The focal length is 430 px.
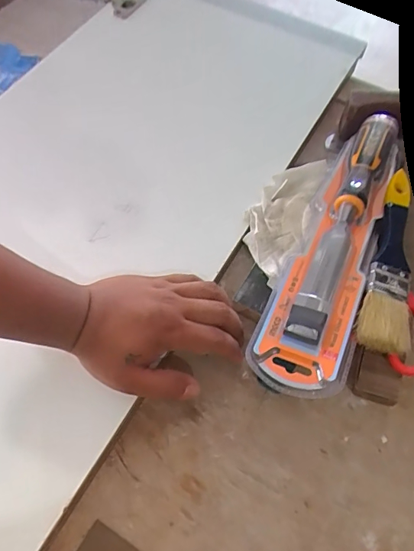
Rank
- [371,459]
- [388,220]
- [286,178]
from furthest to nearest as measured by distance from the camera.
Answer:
[286,178], [388,220], [371,459]

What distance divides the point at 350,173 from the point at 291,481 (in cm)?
28.9

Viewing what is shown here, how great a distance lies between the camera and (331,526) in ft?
1.096

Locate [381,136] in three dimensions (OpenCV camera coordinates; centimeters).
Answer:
(18.2, -14.5, 44.9)

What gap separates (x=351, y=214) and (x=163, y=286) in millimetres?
190

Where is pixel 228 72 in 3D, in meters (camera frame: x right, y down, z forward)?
(0.039, -0.361, 0.765)

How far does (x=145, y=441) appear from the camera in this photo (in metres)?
0.360

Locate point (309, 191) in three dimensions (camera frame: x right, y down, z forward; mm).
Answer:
(109, -89, 457)

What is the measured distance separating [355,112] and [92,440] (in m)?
0.437

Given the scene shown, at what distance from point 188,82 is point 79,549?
0.700 metres

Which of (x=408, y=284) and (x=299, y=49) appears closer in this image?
(x=408, y=284)

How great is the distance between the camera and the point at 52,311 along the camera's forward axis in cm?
31.6

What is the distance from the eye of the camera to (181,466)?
35.3 cm

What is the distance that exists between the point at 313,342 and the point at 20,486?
9.83 inches

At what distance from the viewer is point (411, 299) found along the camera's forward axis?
0.366 metres

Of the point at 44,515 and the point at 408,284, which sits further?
the point at 408,284

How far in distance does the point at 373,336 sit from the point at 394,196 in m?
0.155

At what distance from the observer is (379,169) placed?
43.1 cm

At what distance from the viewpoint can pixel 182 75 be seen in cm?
75.2

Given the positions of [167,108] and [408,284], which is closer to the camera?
[408,284]

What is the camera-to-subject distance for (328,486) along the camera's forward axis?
1.140ft

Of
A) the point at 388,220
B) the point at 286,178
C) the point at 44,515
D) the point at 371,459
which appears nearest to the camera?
the point at 44,515

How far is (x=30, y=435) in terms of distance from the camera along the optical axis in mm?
338
